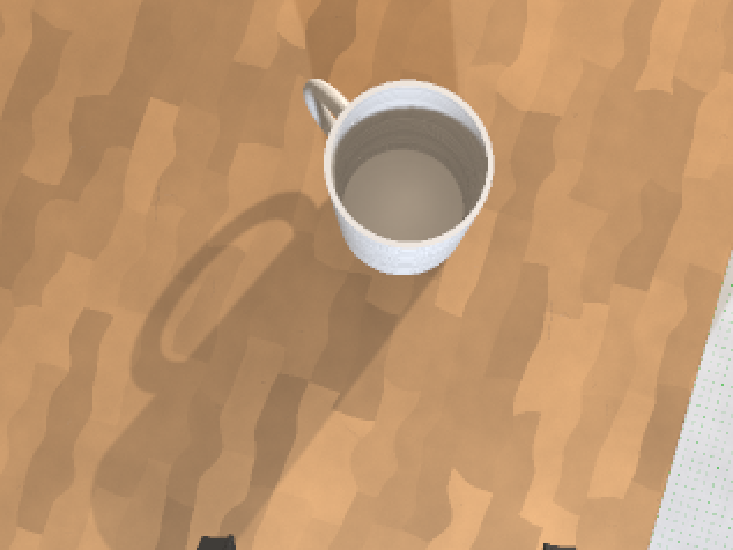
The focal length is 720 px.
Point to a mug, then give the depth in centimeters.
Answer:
[403,169], 46.4 centimeters

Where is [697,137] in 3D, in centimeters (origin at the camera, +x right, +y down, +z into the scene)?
(21.5, -8.9, 46.7)

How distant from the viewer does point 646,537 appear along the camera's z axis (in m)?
0.436

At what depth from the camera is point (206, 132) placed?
474mm

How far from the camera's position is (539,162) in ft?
1.532

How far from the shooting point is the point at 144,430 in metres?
0.452

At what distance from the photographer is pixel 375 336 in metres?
0.456

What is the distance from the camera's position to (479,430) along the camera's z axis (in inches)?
17.59

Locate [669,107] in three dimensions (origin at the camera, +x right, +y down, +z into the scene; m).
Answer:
(0.198, -0.108, 0.470)

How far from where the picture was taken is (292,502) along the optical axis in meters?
0.444

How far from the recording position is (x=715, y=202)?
0.461 metres
